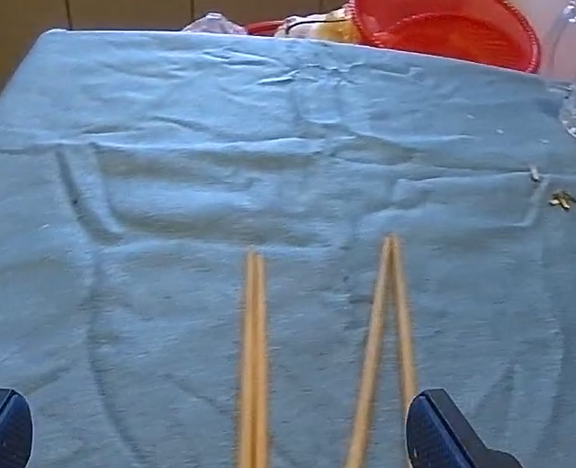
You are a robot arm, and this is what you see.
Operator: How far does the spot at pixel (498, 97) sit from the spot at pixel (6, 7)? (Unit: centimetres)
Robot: 144.7 centimetres
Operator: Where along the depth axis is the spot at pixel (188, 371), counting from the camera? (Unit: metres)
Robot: Its depth is about 0.303 metres.
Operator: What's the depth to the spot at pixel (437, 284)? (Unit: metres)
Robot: Somewhere near 0.375 metres.
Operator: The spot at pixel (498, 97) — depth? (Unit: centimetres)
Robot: Close to 58.2 centimetres.
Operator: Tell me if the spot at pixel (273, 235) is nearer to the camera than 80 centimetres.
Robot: Yes.
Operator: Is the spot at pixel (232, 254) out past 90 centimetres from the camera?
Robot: No.
